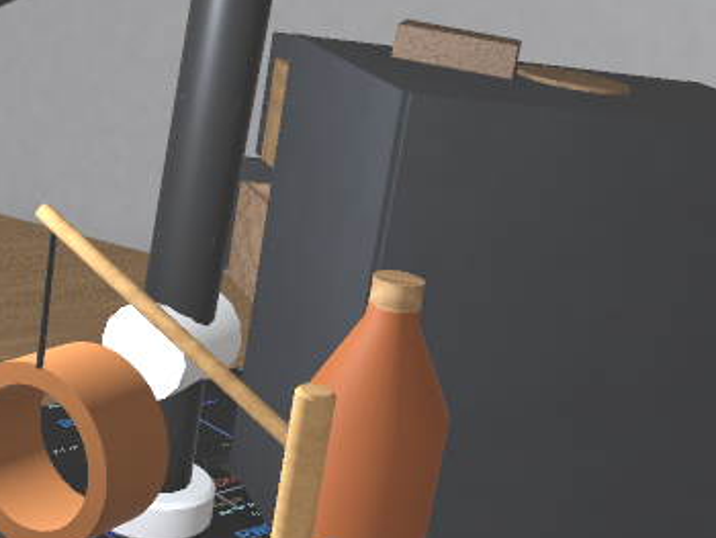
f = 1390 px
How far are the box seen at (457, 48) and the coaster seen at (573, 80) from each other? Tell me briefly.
Roughly 0.102 meters.
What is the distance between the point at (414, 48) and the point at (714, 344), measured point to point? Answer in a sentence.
I get 0.336 meters.
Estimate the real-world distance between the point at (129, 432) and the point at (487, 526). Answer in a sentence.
They're about 0.475 meters apart.
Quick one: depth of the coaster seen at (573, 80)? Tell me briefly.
About 1.132 meters from the camera.
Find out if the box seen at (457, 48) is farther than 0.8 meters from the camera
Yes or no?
Yes
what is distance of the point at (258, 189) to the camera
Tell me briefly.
About 1.330 meters from the camera.
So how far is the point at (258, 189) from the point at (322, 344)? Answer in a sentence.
That's roughly 0.307 meters.
